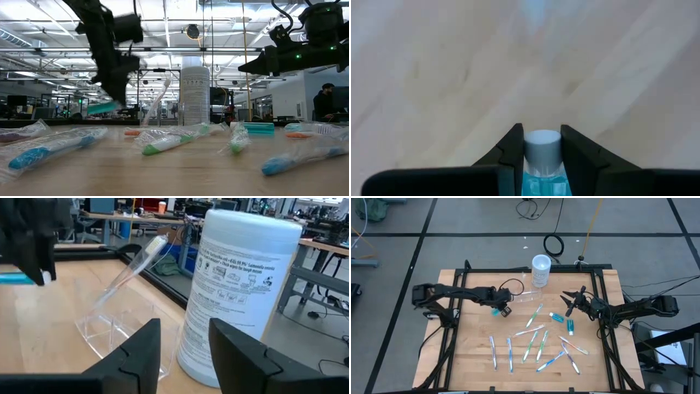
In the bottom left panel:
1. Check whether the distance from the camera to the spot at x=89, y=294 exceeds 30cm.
Yep.
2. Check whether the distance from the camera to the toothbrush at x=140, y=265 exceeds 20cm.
Yep.
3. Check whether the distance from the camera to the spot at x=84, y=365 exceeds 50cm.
Nope.
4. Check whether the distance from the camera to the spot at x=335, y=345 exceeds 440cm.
Nope.
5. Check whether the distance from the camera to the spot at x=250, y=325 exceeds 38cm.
Nope.
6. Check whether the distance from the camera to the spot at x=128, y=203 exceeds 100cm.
Yep.
